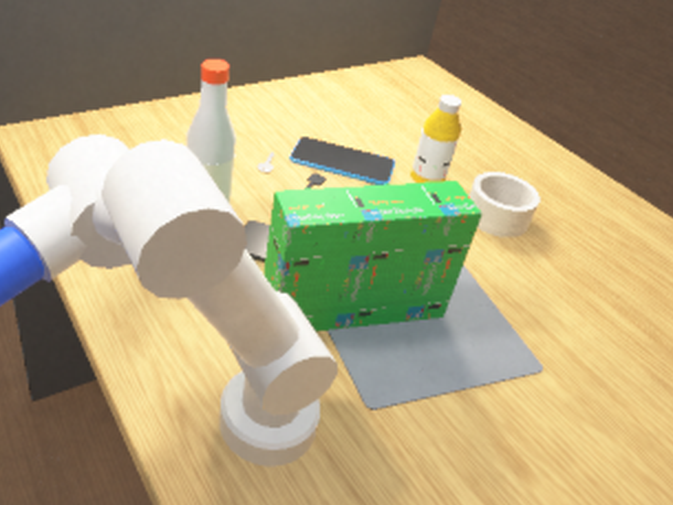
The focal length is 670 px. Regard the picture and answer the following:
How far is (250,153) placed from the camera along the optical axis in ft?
3.386

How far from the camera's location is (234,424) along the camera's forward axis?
62.2cm

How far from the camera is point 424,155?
1011 millimetres

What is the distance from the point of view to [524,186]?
99.9 centimetres

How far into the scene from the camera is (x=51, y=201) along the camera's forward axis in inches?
18.41

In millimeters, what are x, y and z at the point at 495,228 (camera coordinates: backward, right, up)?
(-965, 220, 37)

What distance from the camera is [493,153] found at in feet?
3.773

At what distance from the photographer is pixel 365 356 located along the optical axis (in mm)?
757

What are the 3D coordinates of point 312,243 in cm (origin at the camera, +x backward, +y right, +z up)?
(-67.5, -2.5, 1.0)

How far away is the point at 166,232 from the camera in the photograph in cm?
38.9
